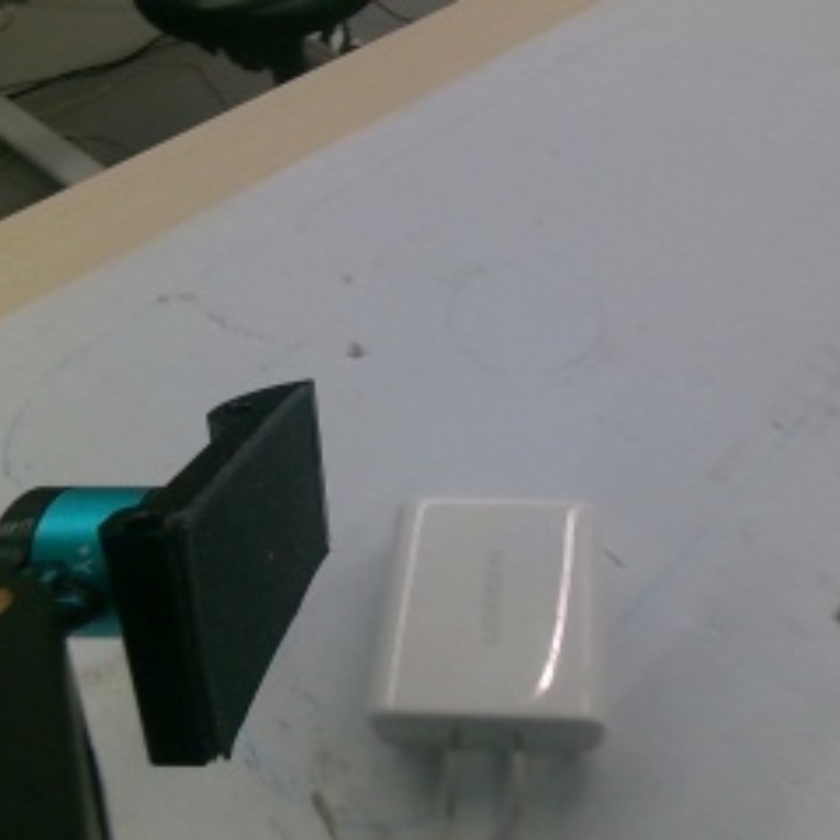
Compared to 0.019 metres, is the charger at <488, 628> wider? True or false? True
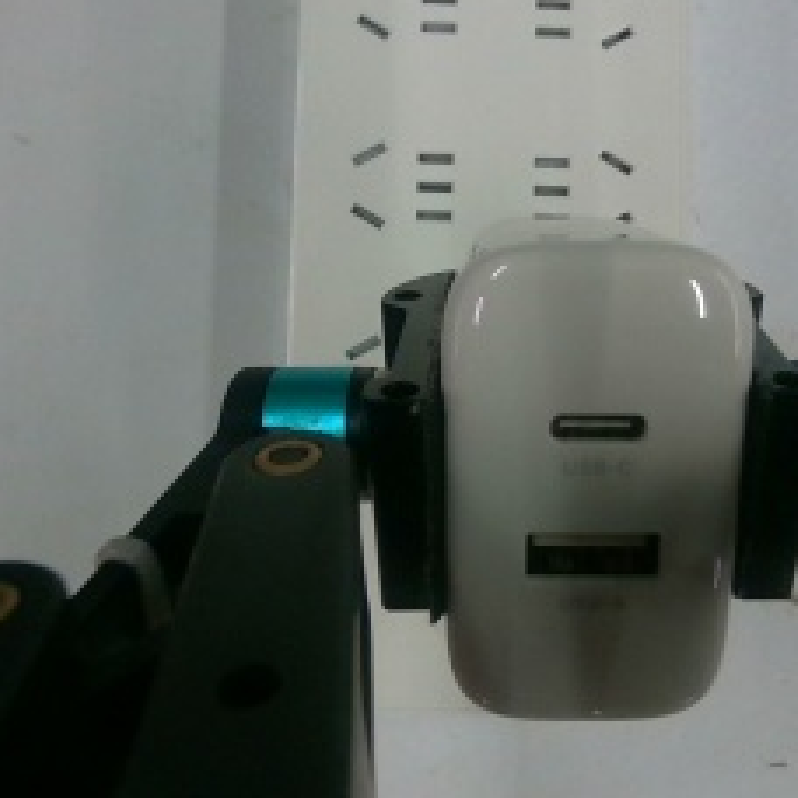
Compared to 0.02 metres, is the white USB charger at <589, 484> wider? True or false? True
